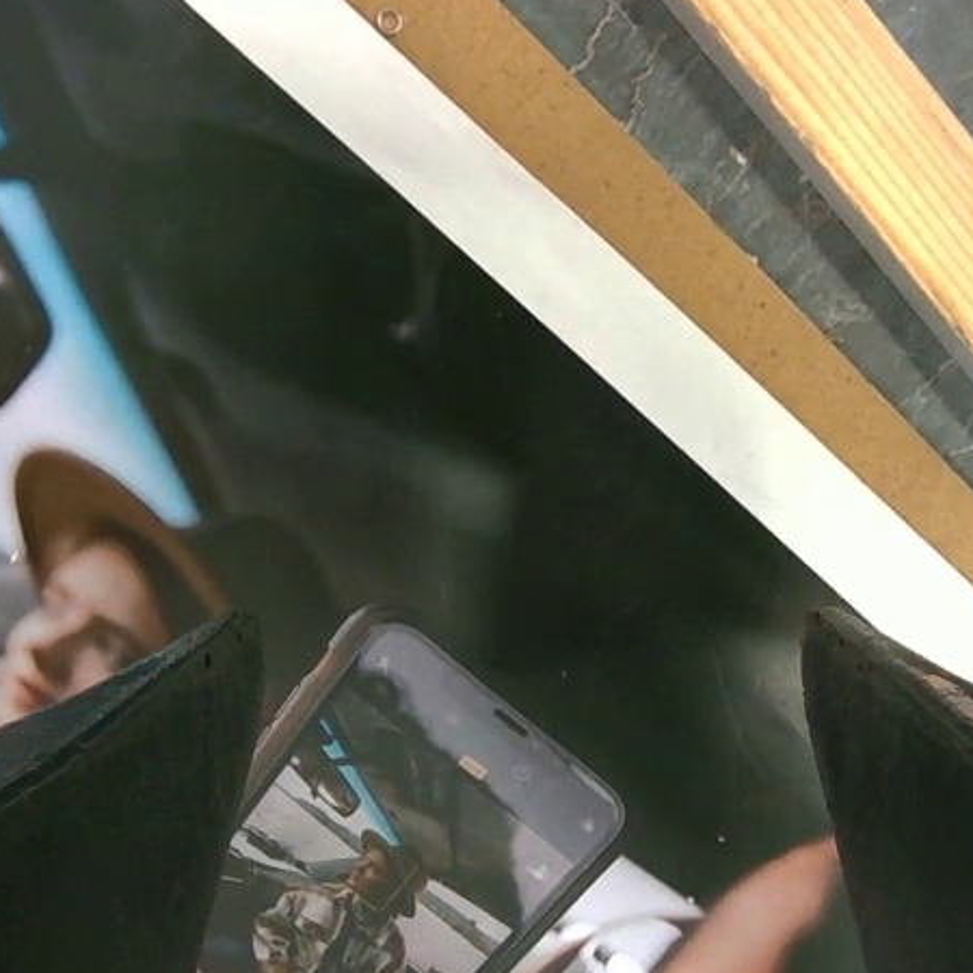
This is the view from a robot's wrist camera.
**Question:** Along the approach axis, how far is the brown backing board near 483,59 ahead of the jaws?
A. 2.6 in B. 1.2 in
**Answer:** A.

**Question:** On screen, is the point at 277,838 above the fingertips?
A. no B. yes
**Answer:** A.

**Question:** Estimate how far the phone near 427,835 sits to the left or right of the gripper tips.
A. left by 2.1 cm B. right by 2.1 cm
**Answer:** A.

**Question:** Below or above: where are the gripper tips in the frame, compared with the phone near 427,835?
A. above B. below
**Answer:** A.

